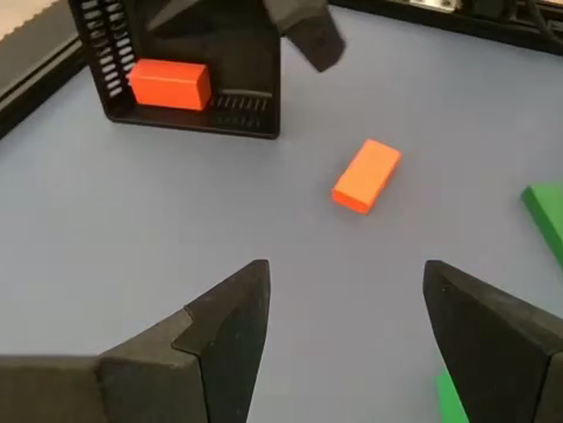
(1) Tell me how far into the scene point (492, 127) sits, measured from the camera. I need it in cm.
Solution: The estimated depth of point (492, 127) from the camera is 33 cm.
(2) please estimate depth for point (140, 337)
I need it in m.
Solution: The estimated depth of point (140, 337) from the camera is 0.07 m.
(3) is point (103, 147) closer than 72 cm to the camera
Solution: Yes.
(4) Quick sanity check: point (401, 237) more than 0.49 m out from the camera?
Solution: No.
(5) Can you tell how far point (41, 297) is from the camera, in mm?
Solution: Point (41, 297) is at a depth of 261 mm.
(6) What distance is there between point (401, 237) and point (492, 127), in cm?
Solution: distance from point (401, 237) to point (492, 127) is roughly 15 cm
